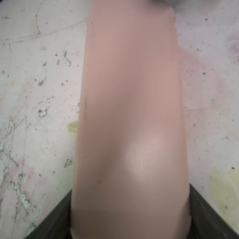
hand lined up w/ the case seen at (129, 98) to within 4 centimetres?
No.
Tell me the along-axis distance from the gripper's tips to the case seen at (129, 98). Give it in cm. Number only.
2.4
